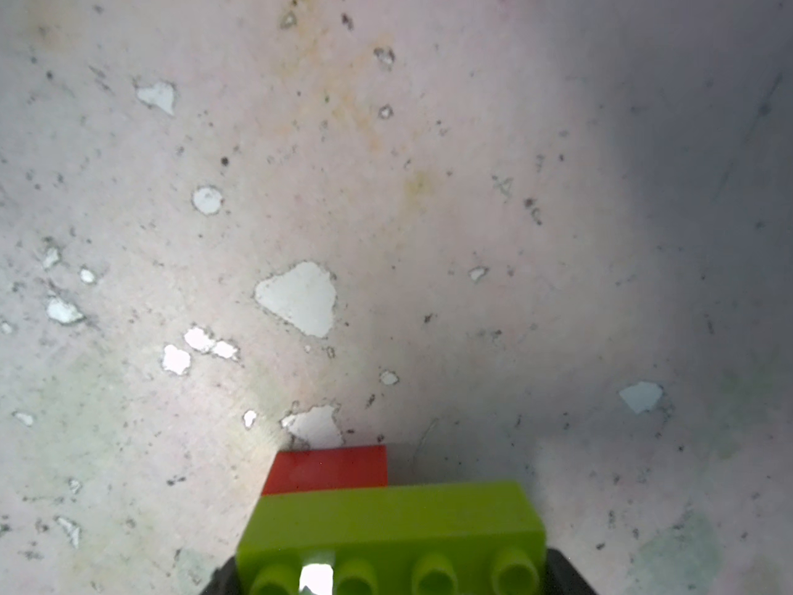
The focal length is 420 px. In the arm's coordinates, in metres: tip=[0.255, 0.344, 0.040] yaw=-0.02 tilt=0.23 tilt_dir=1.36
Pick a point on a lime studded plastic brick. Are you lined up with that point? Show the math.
Lime studded plastic brick: pixel (390, 583)
Where the gripper would land: (386, 568)
Offset right in the image ≈ 0.000 m
Offset up in the image ≈ 0.008 m (measured in the arm's xy plane; from this camera angle, the point appears below the landing spot)
Image right, in the arm's axes = (cos(yaw), sin(yaw)) = (cos(-0.02), sin(-0.02)) = (1.000, -0.020)
Image up, in the arm's axes = (-sin(yaw), cos(yaw)) = (0.020, 1.000)
Move = offset right * image right + offset up * image up = 0.000 * (1.000, -0.020) + 0.008 * (0.020, 1.000) = (0.000, 0.008) m
Goal = tip + move = (0.255, 0.344) + (0.000, 0.008) = (0.255, 0.352) m
Distance to move = sqrt(0.000^2 + 0.008^2) = 0.008 m
Lined up (within 0.02 m)? 0.008 < 0.02, so yes
